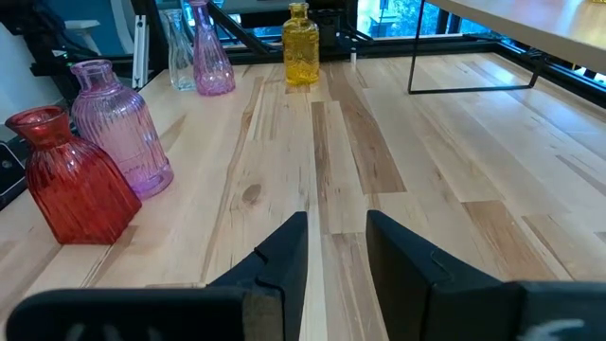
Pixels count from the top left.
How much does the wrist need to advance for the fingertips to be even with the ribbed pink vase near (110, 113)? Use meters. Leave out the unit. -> 0.170
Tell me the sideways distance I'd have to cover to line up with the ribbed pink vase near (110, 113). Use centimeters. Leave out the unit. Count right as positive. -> -18.3
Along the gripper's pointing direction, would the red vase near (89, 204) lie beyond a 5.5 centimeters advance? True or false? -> True.
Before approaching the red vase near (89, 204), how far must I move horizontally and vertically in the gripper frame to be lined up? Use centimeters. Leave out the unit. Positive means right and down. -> [-18.8, 5.5]
